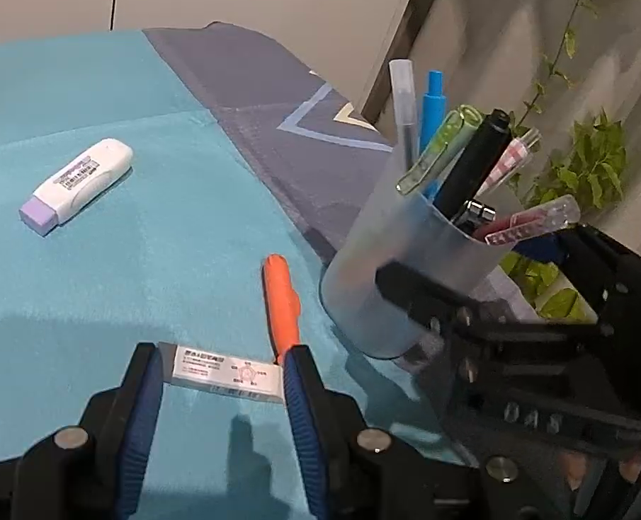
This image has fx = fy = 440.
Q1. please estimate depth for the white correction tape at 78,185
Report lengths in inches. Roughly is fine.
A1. 8 in, roughly.

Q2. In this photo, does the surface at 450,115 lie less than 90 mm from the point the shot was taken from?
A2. no

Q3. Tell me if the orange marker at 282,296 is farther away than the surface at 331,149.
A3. no

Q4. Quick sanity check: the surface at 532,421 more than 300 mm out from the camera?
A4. no

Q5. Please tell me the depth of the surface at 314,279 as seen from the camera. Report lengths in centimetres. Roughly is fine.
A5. It's 25 cm away.

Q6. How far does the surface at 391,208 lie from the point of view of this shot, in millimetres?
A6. About 175 mm from the camera.

